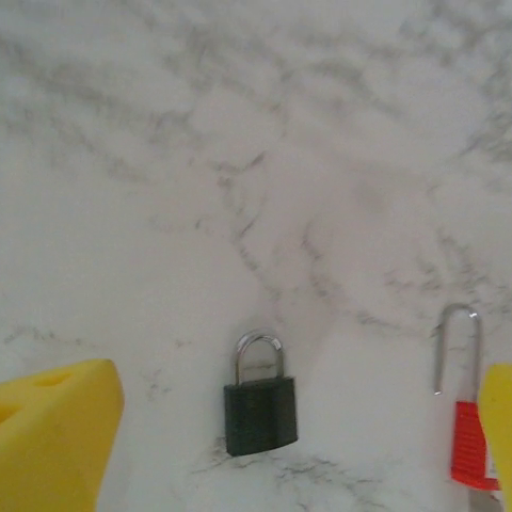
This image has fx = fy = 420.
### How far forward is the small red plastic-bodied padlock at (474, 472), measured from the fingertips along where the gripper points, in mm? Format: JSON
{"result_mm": 77}

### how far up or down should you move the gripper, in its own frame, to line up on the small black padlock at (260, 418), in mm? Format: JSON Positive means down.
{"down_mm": 74}

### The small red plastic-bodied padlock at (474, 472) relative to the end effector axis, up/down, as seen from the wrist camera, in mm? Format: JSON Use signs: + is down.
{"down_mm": 150}

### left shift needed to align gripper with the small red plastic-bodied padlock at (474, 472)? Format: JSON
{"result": false}

